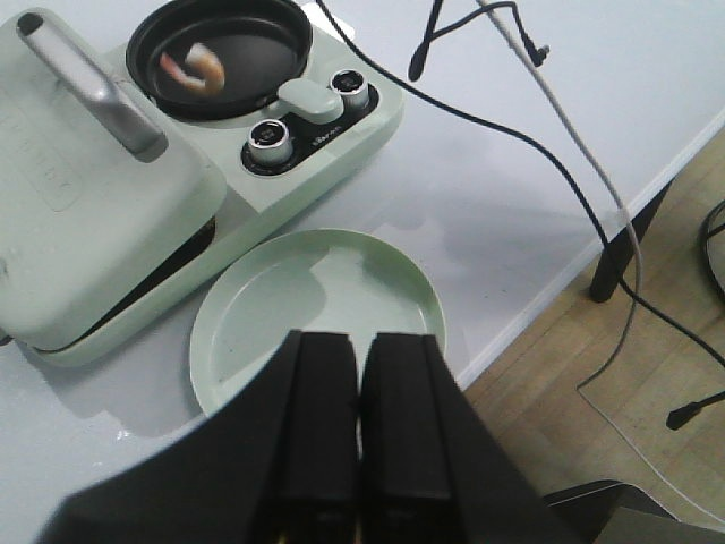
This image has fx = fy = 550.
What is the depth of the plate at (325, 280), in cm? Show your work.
Real size ≈ 17.7 cm
Edges: (192, 339), (425, 277)
Apparent size = √((425 - 192)² + (339 - 277)²) = 241 px
Distance from the camera = focal length · real size / apparent size = 550 · 17.7 / 241 = 40.4 cm
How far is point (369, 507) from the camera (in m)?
0.076
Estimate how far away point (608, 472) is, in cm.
109.2
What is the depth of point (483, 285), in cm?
43.9
